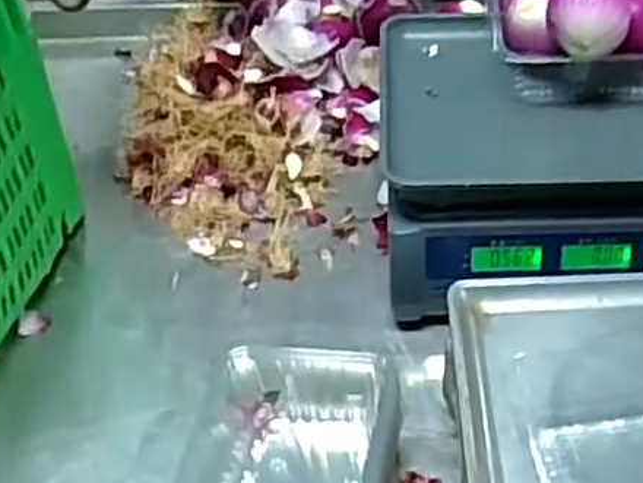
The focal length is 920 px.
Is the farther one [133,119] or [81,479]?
[133,119]

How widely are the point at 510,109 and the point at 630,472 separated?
37.5cm

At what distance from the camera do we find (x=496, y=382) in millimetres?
581

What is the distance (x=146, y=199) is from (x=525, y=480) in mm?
521

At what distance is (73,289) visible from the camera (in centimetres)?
86.3

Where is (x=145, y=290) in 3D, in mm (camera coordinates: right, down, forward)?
(-157, 46, 854)

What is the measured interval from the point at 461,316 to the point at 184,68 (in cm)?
49.6

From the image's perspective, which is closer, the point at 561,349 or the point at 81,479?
the point at 561,349

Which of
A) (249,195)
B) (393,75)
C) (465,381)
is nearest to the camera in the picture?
(465,381)

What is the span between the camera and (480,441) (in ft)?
1.785

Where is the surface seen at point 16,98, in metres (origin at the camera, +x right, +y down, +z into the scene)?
(-0.236, -0.109, 0.776)

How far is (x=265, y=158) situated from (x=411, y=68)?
18.4 cm

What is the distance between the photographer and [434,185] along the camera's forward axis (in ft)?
2.389

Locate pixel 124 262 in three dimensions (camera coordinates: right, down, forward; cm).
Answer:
(-17.9, 2.2, 87.8)

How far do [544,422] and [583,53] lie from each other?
0.323 metres

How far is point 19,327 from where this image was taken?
2.718 feet

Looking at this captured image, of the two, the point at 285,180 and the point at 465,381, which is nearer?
the point at 465,381

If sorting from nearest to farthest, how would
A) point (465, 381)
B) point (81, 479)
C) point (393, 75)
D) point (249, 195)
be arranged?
1. point (465, 381)
2. point (81, 479)
3. point (393, 75)
4. point (249, 195)

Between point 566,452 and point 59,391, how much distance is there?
433mm

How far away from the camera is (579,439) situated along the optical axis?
21.82 inches

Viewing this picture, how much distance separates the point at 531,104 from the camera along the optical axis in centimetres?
81.0

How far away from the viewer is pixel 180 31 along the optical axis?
113.7 cm

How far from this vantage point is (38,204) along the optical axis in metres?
0.827
